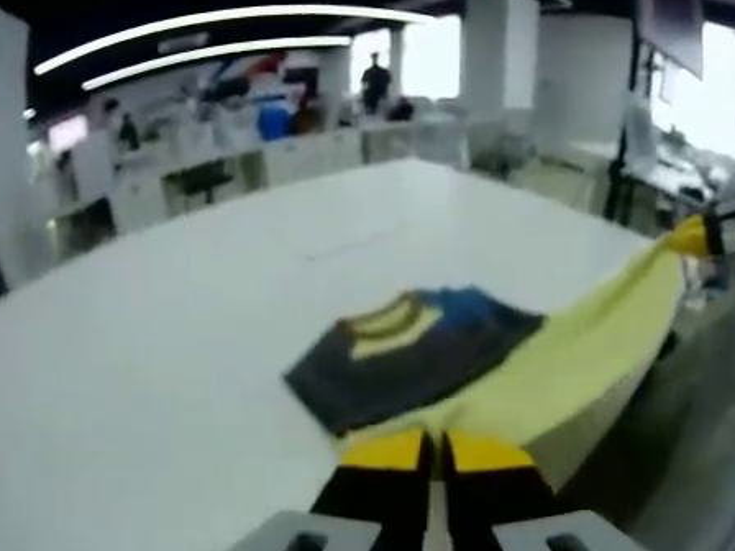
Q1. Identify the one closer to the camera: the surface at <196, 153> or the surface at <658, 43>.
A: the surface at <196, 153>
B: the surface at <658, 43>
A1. B

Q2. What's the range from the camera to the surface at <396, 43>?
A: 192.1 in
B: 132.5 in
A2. A

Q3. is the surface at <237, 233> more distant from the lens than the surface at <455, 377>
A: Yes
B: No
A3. A

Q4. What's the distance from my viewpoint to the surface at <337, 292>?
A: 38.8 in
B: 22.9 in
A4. B

